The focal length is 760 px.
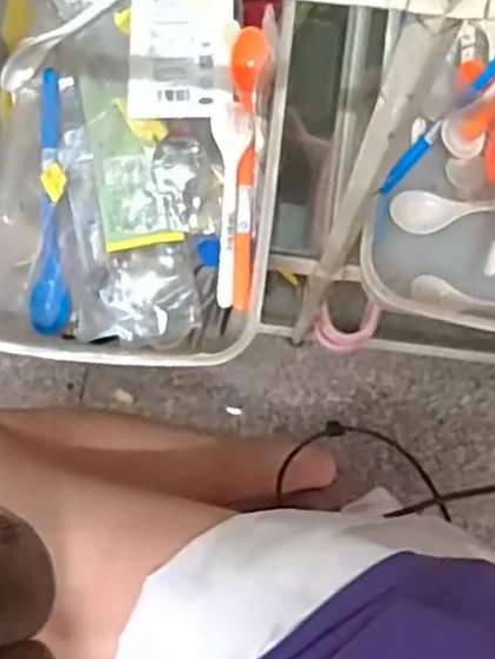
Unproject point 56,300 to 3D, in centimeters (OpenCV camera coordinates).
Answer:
(-12.8, -2.1, 51.3)

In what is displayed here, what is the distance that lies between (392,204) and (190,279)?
5.92 inches

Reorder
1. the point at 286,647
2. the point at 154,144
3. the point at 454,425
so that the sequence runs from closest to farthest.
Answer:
1. the point at 286,647
2. the point at 154,144
3. the point at 454,425

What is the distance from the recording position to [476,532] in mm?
926

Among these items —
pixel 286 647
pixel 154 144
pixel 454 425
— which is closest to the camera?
pixel 286 647

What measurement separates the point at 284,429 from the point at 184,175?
1.699 feet

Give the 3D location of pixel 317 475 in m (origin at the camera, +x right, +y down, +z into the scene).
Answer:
(0.072, 0.147, 0.791)

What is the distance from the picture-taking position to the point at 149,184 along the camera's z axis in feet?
1.623

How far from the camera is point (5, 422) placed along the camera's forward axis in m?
0.620

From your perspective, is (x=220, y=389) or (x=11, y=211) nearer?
(x=11, y=211)

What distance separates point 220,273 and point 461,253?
17.1cm

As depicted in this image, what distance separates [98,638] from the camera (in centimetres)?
50.7

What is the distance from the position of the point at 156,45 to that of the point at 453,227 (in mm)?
239

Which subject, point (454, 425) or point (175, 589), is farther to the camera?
point (454, 425)

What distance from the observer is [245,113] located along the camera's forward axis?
48.8 cm

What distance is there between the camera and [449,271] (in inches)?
20.64

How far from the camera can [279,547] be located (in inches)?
19.52

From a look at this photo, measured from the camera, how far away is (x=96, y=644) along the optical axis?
0.505 metres

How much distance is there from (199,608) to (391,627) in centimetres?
11.5

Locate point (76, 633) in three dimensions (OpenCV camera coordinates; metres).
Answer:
(-0.107, 0.190, 0.497)

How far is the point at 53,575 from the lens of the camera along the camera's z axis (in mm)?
472

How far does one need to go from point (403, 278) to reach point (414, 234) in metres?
0.032
